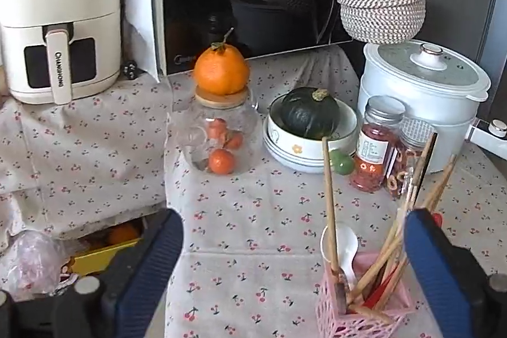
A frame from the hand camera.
Would the squash at (308, 113) make it through a 20 cm-wide passage? (Y/N) Y
Depth comparison between the pink lattice holder at (352, 332) and the squash at (308, 113): which is farther? the squash
Find the distance between the white spoon at (346, 241) and the camera. Roughly is fine. 31 cm
For the log: distance between the white spoon at (346, 241) and the pink lattice holder at (352, 332)? Roughly is fine. 9 cm
